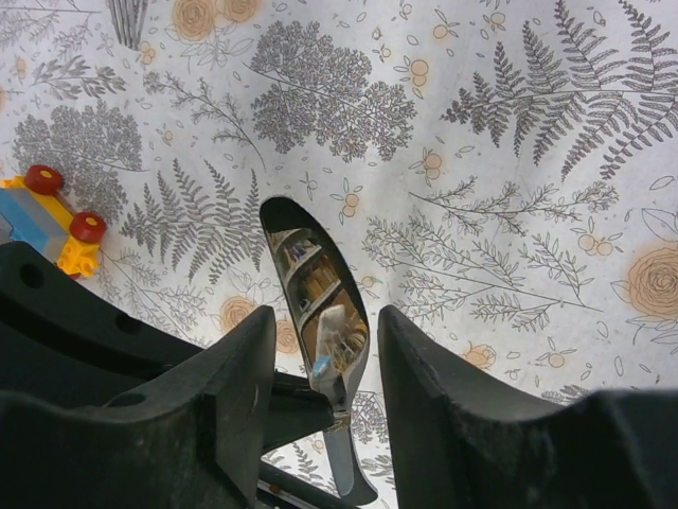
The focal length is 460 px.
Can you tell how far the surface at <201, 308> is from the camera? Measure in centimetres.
38.0 cm, roughly.
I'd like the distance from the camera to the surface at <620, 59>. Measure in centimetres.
Around 25.9 cm.
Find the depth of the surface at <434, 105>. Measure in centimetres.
It's 29.6 cm away.
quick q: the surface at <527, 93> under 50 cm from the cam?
yep
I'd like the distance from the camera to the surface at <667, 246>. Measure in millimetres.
The depth is 265 mm.
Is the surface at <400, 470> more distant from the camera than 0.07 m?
yep
